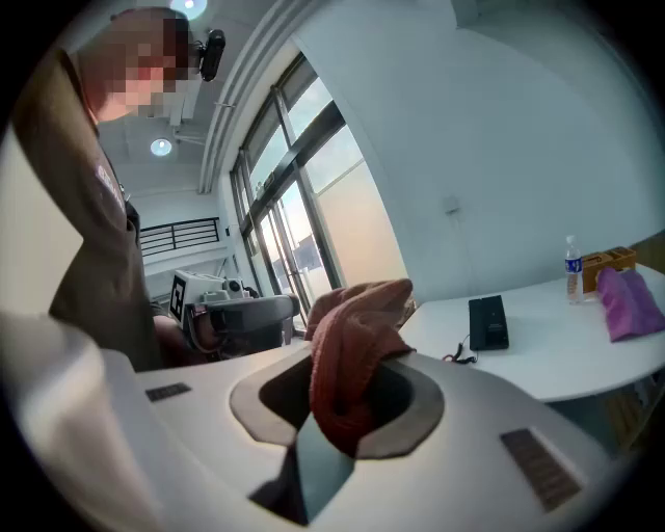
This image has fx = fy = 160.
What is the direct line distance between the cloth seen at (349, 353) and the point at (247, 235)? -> Approximately 389.5cm.
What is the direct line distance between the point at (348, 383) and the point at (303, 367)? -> Approximately 2.8cm.
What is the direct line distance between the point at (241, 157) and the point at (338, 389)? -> Approximately 461.7cm.
